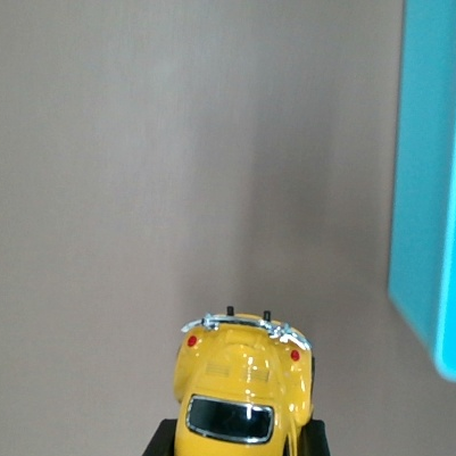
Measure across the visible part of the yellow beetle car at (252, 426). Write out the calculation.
Actual size ≈ 3.9 cm
Edges: (177, 425), (301, 428)
Size in pixels = √((301 - 177)² + (428 - 425)²) = 124 px
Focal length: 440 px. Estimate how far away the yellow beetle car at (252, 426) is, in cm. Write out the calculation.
Distance from the camera = focal length × actual size / size in pixels = 440 × 3.9 / 124 = 13.8 cm
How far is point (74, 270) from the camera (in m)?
0.289
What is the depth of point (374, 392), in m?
0.326
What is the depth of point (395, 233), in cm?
29.2
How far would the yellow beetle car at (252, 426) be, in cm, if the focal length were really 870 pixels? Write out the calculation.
Distance from the camera = focal length × actual size / size in pixels = 870 × 3.9 / 124 = 27.4 cm
